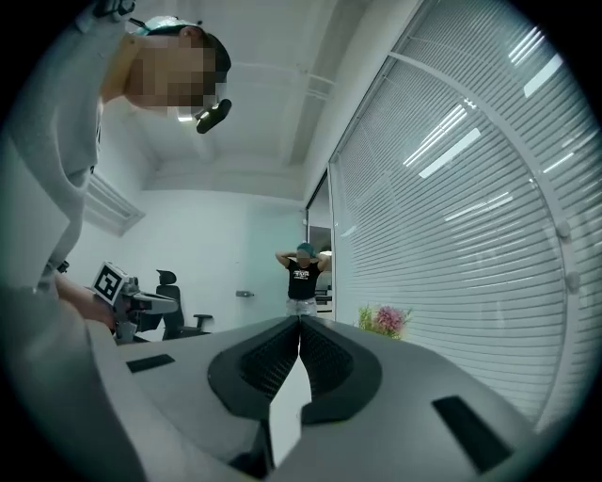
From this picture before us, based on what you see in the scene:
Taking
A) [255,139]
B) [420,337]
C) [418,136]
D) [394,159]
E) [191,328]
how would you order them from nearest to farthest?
[420,337]
[418,136]
[394,159]
[191,328]
[255,139]

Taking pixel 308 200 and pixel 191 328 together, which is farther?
pixel 308 200

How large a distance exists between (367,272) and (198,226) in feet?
7.316

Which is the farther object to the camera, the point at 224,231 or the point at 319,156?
the point at 224,231

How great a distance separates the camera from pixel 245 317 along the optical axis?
1.631 metres

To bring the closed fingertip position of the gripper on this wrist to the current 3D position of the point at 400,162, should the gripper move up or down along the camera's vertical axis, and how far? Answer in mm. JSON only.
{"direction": "up", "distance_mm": 439}

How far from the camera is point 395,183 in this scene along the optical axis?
581 mm

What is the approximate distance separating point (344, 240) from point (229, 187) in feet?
7.117

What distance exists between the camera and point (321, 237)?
8.087ft

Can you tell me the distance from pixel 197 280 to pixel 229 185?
160.3 centimetres

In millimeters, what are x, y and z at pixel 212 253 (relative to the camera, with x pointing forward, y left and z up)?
(1770, 1237, -147)

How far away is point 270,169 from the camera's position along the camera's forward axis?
2492mm

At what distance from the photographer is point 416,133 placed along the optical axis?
1.415 feet

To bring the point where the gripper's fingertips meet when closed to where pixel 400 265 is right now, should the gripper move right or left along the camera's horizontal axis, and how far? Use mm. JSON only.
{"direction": "right", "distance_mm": 426}

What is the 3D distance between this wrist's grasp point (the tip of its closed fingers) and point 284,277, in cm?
183.9

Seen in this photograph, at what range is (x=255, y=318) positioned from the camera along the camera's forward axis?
1.652 meters

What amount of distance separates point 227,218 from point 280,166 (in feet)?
4.847

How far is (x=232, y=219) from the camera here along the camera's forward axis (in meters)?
1.967

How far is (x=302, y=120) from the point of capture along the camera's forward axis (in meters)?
1.913

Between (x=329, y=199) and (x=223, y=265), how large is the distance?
1.574 metres

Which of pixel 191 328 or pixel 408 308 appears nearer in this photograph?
pixel 408 308

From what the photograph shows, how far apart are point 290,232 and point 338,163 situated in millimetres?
1173

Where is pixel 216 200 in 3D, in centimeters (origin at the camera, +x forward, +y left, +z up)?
(200.9, 134.7, 68.4)

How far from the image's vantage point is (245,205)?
2.079 meters

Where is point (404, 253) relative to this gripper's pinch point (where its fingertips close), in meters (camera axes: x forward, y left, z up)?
(0.406, -0.435, 0.009)

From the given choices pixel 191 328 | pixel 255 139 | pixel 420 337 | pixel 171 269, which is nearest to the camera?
pixel 420 337

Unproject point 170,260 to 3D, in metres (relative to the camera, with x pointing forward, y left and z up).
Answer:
(1.613, 1.891, -0.249)
